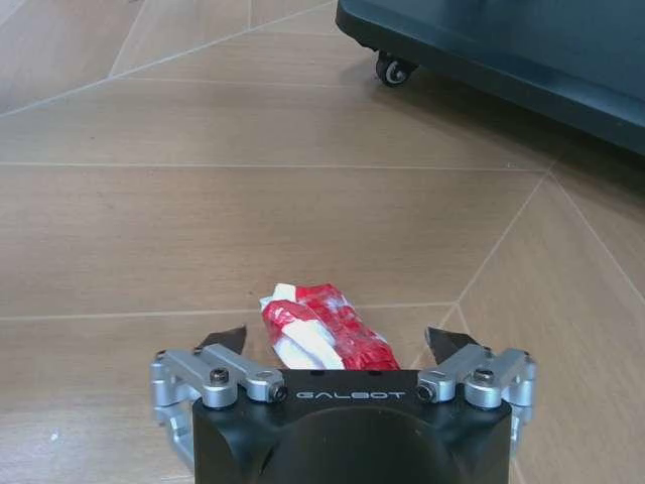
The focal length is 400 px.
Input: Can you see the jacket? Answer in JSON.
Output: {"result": false}
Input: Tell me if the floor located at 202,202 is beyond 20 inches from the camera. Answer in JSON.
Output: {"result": false}
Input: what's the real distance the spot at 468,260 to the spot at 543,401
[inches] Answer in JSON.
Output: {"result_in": 4.0}
